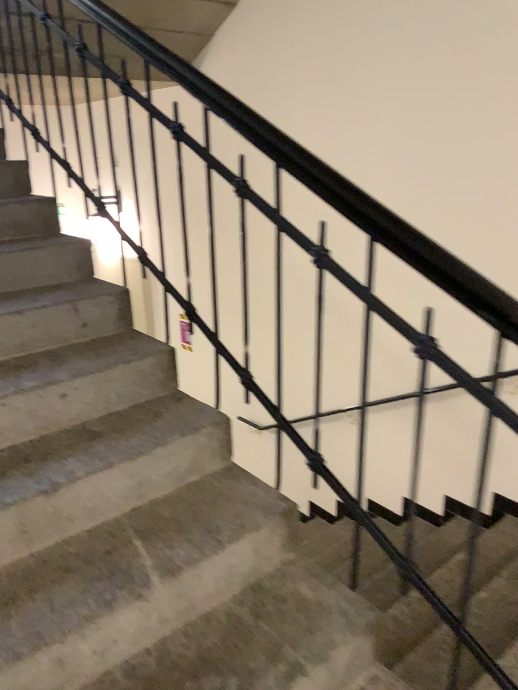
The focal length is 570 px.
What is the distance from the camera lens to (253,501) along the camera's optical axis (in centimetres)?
155

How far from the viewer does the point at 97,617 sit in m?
1.24

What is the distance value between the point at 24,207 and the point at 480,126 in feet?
7.24

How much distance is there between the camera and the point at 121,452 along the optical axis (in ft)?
5.10

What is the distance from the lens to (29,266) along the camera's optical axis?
84.9 inches

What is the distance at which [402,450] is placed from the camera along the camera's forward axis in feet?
12.4

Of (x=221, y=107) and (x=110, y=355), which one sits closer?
(x=221, y=107)

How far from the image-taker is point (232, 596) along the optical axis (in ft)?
4.68

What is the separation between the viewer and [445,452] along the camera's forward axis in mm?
3451

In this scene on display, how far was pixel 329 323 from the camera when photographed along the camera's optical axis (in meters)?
3.77

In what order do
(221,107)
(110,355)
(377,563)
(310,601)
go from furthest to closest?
1. (377,563)
2. (110,355)
3. (221,107)
4. (310,601)

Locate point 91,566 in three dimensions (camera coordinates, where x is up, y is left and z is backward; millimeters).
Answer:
(-534, 388, -1329)

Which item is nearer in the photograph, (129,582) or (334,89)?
(129,582)

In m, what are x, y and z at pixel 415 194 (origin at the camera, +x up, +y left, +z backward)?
(0.82, -0.90, -3.24)

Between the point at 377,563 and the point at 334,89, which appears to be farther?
the point at 334,89

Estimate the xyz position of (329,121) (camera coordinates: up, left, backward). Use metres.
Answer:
(1.37, -0.45, -3.61)

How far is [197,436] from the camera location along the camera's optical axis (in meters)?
1.68

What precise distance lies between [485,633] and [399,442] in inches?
61.4

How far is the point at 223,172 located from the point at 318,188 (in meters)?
0.28

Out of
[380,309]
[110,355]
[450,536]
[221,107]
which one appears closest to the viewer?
[380,309]

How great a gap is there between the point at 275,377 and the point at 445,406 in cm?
207

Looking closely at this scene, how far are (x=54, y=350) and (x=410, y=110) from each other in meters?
2.35

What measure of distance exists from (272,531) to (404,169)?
7.91 ft
